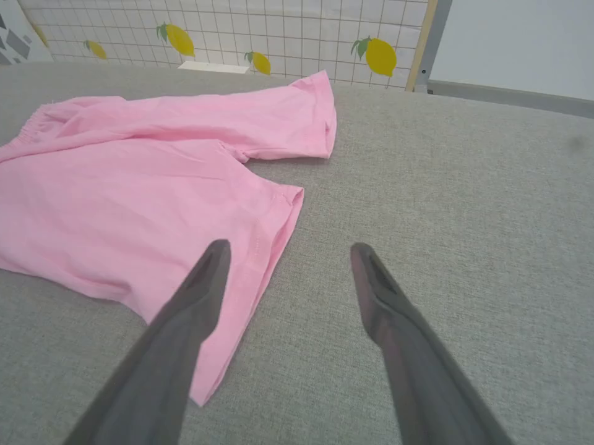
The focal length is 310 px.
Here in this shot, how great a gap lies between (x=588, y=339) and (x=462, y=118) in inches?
9.46

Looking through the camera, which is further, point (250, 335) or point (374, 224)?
point (374, 224)

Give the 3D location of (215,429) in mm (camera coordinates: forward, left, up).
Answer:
(163, 44, -113)

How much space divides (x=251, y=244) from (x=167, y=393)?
15.6 cm

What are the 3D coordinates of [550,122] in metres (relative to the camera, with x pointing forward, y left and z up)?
(0.343, -0.279, 0.111)

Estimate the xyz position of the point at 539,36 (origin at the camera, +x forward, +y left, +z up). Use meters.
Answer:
(0.841, -0.665, 0.510)

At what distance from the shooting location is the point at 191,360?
7.3 cm

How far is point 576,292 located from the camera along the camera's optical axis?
205 millimetres

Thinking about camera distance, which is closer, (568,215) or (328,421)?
(328,421)

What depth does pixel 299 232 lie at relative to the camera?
9.16 inches

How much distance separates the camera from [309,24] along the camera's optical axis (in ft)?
2.582

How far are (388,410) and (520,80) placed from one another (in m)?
1.122

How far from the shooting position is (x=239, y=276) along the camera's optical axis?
0.659 feet

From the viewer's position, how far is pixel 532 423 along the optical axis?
161mm

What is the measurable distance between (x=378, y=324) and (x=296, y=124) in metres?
0.250

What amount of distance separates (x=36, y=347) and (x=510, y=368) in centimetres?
29.1

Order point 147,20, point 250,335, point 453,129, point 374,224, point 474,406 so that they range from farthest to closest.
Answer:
point 147,20 > point 453,129 > point 374,224 > point 250,335 > point 474,406

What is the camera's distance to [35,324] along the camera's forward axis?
194 millimetres

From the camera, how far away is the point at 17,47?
3.487ft

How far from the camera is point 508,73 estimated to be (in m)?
0.929

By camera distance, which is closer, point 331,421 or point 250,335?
point 331,421

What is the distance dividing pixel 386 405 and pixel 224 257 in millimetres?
133

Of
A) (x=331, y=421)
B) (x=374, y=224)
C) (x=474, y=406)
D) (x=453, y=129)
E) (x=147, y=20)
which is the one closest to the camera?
(x=474, y=406)
